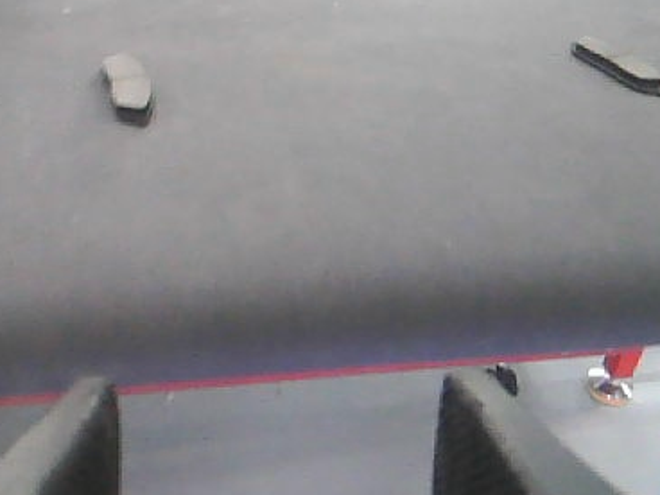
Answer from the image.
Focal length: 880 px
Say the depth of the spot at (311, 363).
571 mm
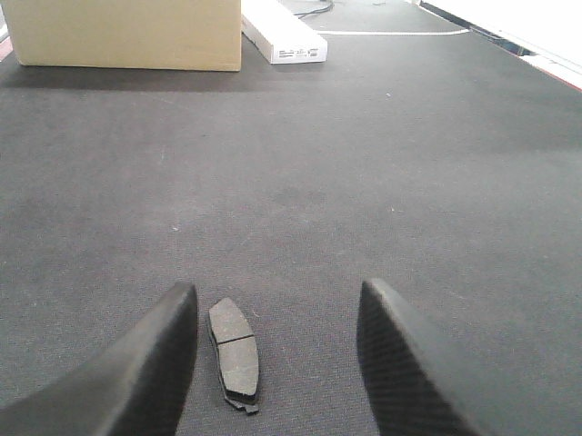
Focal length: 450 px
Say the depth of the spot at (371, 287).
121 mm
